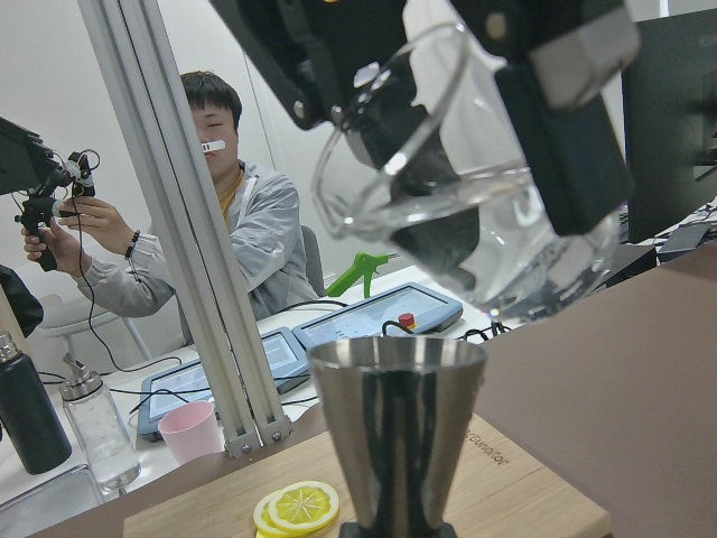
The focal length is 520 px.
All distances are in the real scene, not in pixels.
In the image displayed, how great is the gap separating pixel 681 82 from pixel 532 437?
0.647 m

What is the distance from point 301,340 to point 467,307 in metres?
0.331

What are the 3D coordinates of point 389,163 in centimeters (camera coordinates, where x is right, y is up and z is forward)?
(1.0, 3.5, 16.9)

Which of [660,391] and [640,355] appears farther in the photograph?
[640,355]

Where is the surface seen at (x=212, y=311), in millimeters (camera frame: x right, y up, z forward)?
(-143, -38, 507)

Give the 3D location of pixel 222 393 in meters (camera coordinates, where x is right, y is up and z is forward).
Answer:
(-0.138, -0.123, 0.526)

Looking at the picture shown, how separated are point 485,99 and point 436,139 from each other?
0.071ft

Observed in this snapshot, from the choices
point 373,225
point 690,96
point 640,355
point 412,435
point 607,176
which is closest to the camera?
point 412,435

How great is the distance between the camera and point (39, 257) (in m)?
0.982

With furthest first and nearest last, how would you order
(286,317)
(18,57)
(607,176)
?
1. (18,57)
2. (286,317)
3. (607,176)

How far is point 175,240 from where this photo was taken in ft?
1.587

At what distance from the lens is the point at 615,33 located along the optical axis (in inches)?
4.79

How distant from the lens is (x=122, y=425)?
2.436ft

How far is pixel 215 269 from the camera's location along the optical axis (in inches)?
19.75

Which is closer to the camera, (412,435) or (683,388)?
(412,435)

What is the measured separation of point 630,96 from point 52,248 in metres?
1.025

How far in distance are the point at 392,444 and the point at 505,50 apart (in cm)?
9.9

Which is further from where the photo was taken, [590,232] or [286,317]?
[286,317]

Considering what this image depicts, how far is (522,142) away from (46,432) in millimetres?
906

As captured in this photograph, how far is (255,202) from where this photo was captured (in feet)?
4.270

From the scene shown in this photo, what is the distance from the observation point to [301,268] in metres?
1.415

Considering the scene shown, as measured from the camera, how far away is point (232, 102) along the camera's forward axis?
1232 mm

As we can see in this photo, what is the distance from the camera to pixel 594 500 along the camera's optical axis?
0.389 meters
